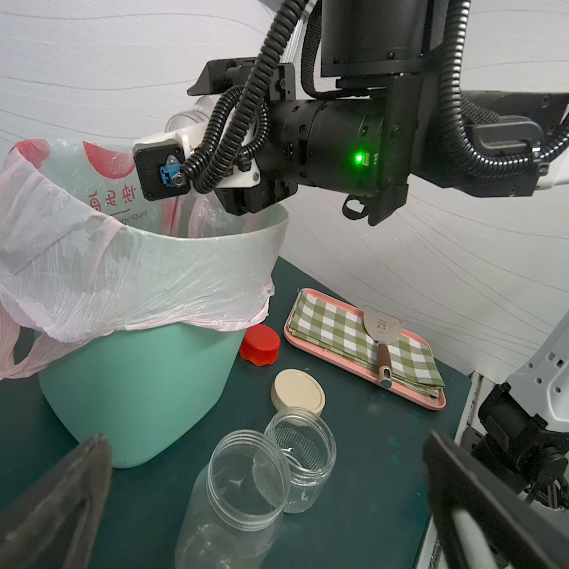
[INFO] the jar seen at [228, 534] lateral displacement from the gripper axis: left 2.5 cm
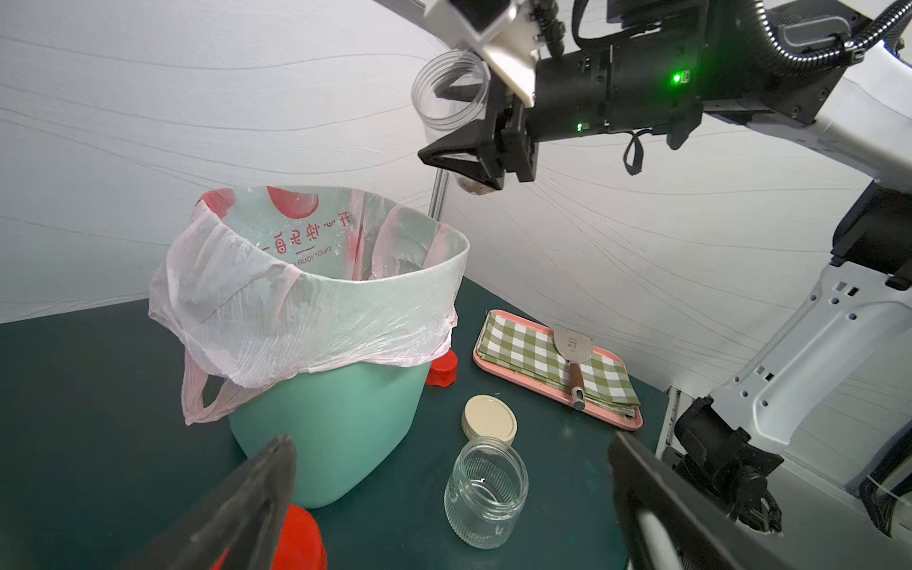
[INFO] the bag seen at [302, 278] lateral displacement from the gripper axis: left 9.5 cm
